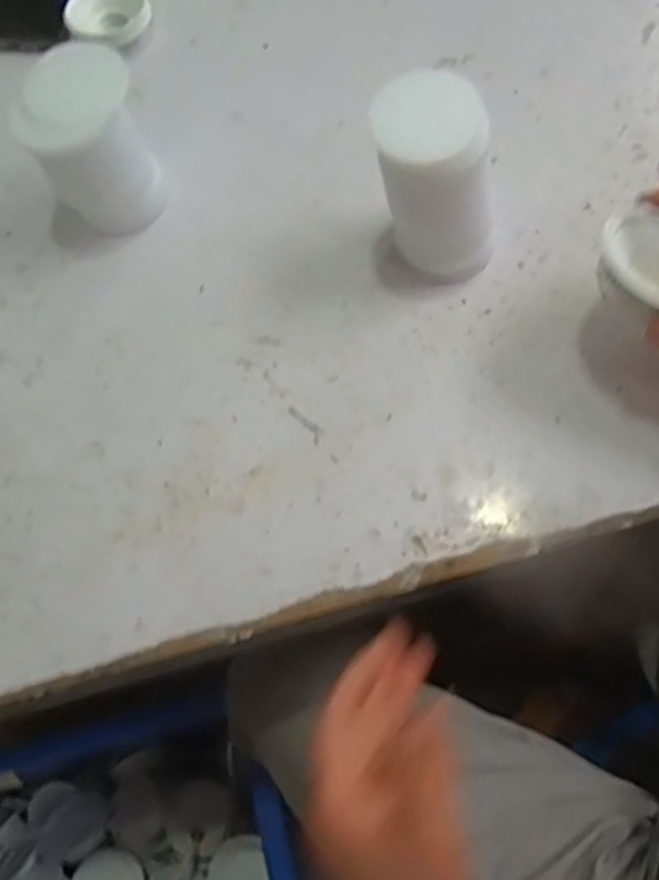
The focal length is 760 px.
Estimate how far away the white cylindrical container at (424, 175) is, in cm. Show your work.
Edges: (417, 70), (462, 280)
True size ≈ 12.3 cm
Apparent size = √((462 − 417)² + (280 − 70)²) = 215 px
Distance from the camera = focal length × true size ÷ apparent size = 760 × 12.3 ÷ 215 = 43.5 cm
